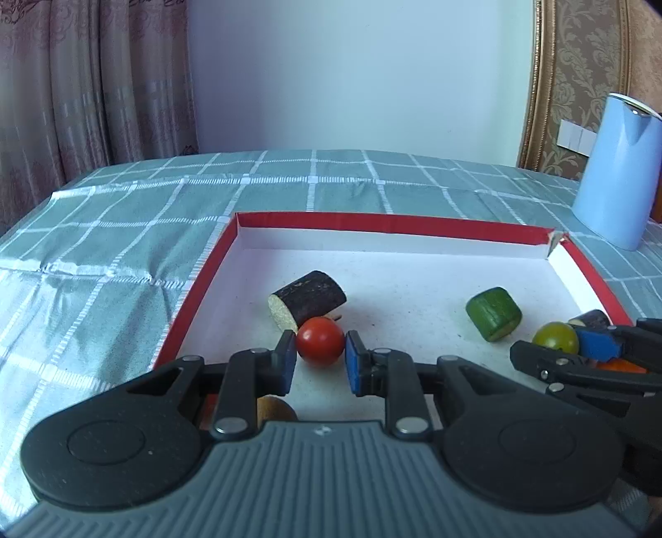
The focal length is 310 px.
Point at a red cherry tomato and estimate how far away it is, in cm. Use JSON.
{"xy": [319, 341], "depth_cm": 14.0}
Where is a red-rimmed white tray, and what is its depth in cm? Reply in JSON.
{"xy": [198, 282], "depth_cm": 18.7}
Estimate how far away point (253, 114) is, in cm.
105.0
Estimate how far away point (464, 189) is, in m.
0.409
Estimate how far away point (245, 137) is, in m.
1.110
